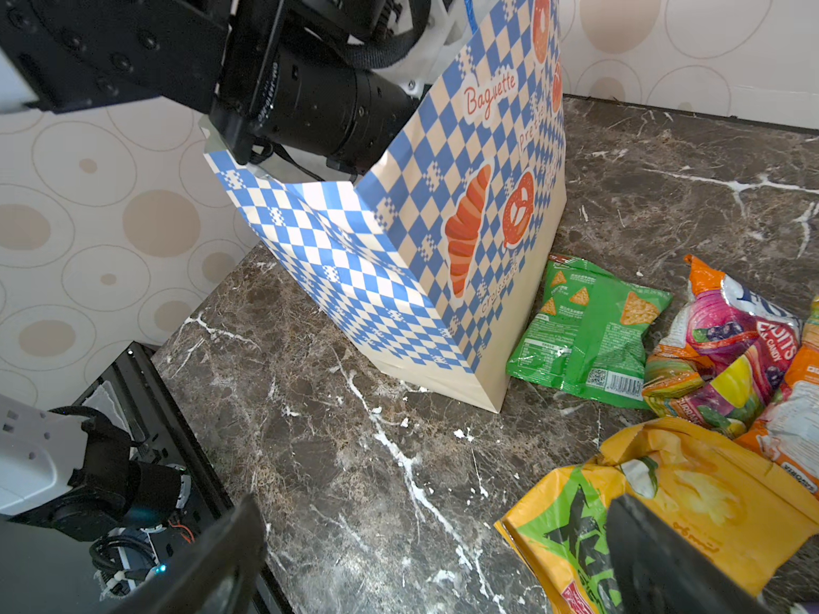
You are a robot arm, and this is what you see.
Operator: Hey, quick one: is the yellow-and-green packet at pixel column 700, row 472 or the multicoloured fruit-candy packet at pixel column 721, row 352 closer to the gripper's fingertips?
Robot: The yellow-and-green packet
Operator: Say right or left: which way should the green chip packet at pixel column 589, row 335 move to be centred horizontally in this photo?
Robot: Left
Operator: To reach the yellow-and-green packet at pixel column 700, row 472, which vertical direction in the picture must the green chip packet at pixel column 589, row 335 travel?
Robot: Down
